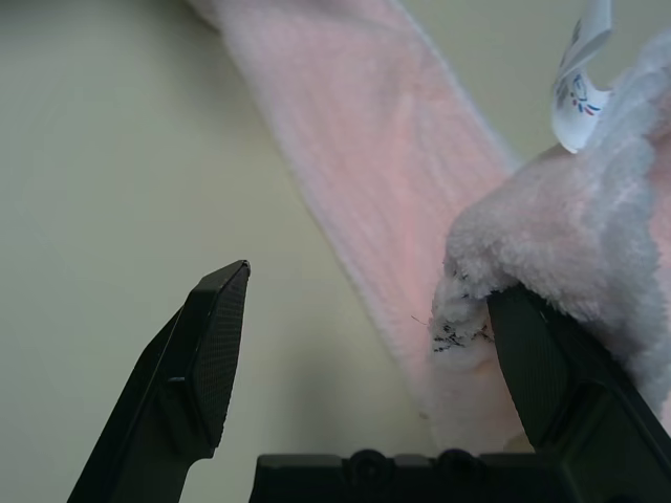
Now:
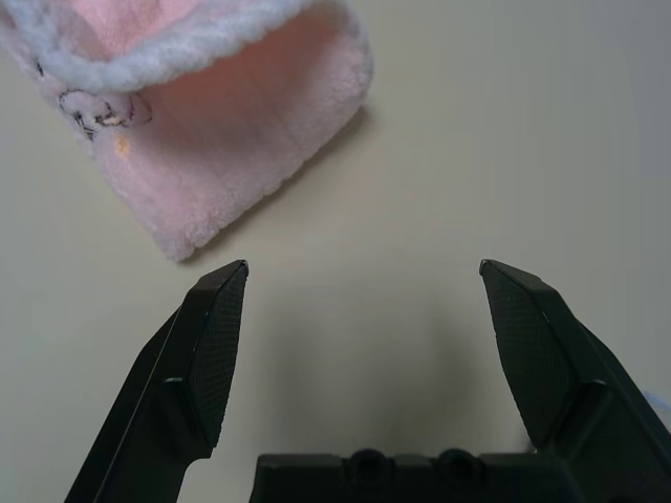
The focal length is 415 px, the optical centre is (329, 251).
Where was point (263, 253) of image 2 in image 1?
hidden
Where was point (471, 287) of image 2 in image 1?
out of view
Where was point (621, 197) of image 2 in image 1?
out of view
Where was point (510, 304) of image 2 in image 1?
on the gripper
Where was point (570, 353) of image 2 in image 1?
on the gripper
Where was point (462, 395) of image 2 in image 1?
out of view
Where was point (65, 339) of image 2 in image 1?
out of view
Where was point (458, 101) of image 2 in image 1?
out of view
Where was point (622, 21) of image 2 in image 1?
out of view
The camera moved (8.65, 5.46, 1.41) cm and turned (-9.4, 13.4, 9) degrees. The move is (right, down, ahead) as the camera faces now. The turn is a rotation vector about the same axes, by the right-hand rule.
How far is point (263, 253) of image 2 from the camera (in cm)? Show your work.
Match in image 1: hidden, so can't triangulate
Depth ≈ 19.8 cm
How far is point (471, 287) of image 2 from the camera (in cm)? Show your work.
Match in image 1: out of view, so can't triangulate
Depth ≈ 22.2 cm
